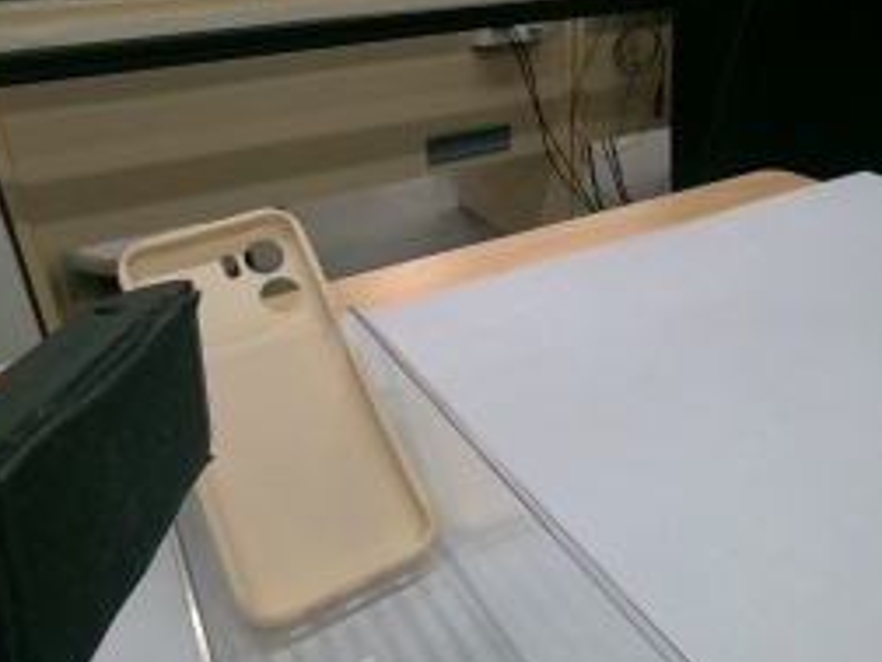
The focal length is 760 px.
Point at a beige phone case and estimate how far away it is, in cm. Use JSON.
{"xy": [309, 488], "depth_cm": 30.1}
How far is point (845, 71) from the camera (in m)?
1.571
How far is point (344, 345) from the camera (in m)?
0.330
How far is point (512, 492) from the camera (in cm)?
33.6
